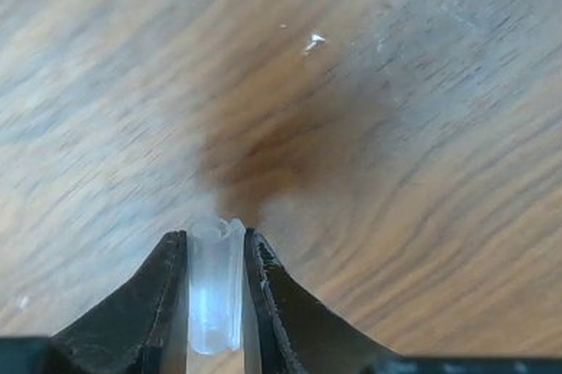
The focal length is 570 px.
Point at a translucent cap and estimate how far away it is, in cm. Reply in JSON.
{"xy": [214, 238], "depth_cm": 14.7}
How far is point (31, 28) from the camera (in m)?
0.152
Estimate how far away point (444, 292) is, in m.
0.172
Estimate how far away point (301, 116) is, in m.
0.154
